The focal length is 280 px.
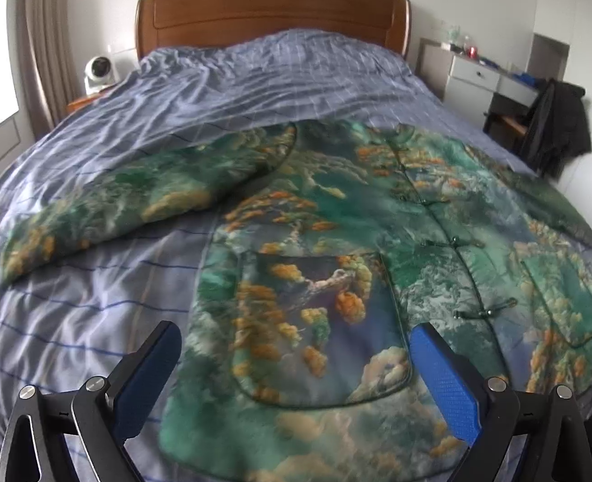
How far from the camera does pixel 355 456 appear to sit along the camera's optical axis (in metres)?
0.140

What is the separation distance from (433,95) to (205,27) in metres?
1.393

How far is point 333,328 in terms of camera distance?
0.208 meters

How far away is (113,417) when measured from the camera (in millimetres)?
55

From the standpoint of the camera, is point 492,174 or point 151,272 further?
point 492,174

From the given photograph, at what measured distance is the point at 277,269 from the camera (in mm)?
249

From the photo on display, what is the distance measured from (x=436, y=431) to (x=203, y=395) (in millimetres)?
169

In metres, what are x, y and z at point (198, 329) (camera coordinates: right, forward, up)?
(-0.074, 0.196, -0.067)

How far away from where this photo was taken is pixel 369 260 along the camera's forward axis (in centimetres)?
25.8

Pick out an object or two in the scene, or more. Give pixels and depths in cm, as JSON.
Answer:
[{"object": "large green jacket", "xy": [342, 235], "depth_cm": 28.7}, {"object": "blue checked quilt", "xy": [70, 308], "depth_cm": 22.0}, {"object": "small white fan", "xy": [97, 72], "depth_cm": 132.7}]

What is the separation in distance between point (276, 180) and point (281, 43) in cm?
128.2

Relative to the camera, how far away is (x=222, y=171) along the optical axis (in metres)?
0.345

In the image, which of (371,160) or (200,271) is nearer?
(200,271)

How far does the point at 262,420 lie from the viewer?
152 mm

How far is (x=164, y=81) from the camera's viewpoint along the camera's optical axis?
3.179 ft

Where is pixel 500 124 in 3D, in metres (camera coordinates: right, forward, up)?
(1.612, 1.621, 0.920)

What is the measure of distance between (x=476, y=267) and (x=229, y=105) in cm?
65.9

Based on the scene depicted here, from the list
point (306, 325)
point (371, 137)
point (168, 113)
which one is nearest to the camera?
point (306, 325)
